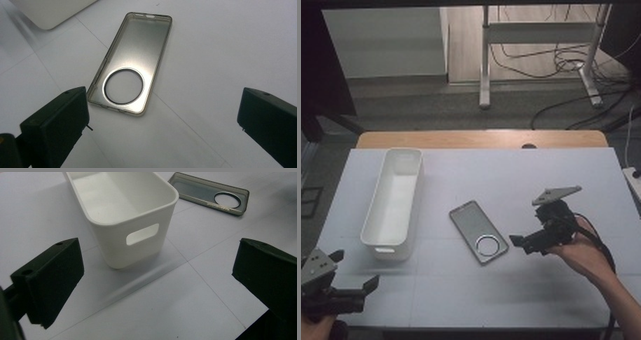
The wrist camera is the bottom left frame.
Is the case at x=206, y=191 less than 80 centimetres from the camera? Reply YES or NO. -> YES
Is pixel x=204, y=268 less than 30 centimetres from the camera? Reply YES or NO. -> YES
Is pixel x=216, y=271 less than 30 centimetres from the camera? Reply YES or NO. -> YES
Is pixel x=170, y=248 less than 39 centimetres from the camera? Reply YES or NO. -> YES
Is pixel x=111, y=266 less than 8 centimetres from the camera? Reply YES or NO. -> NO
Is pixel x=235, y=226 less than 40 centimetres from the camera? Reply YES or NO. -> YES
